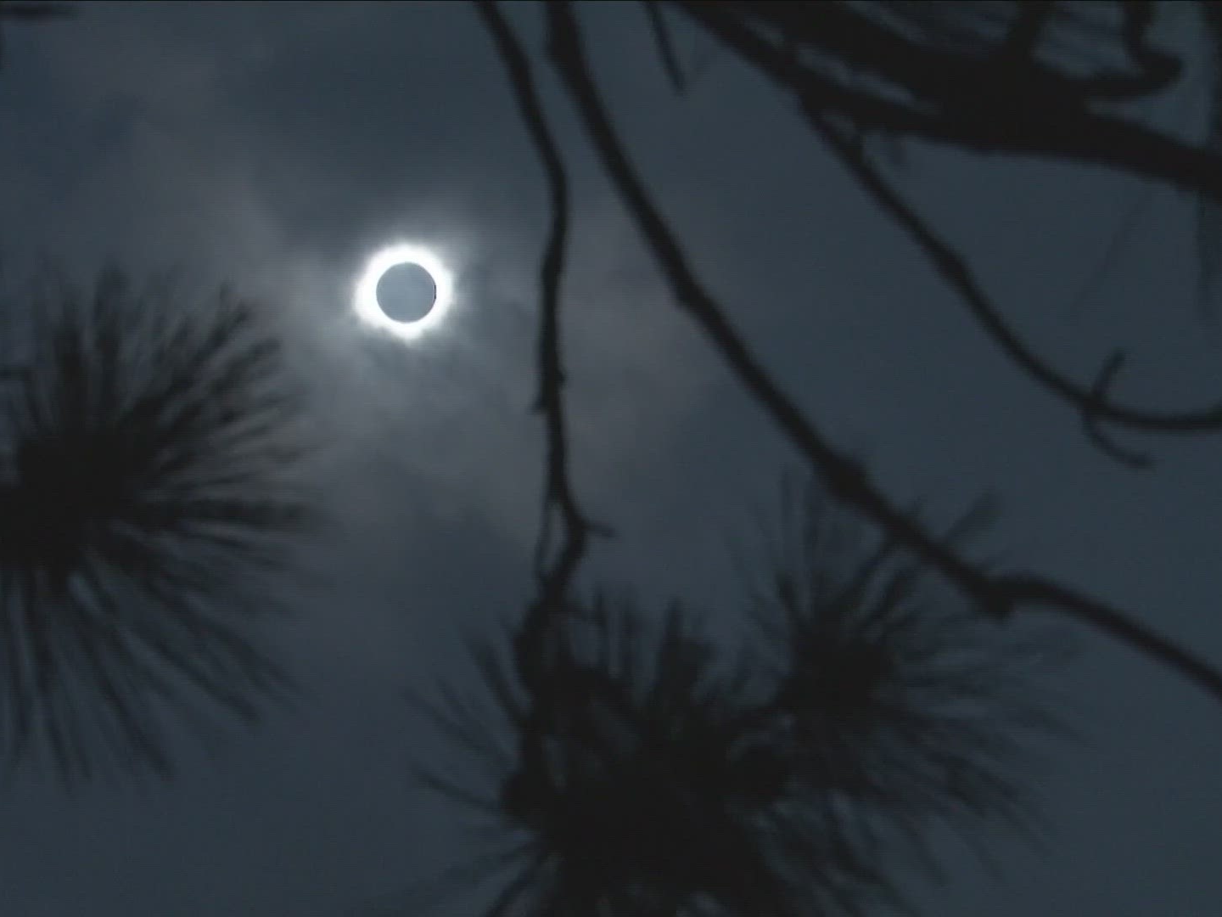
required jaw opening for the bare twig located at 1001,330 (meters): 0.013
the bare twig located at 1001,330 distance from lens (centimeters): 171.4
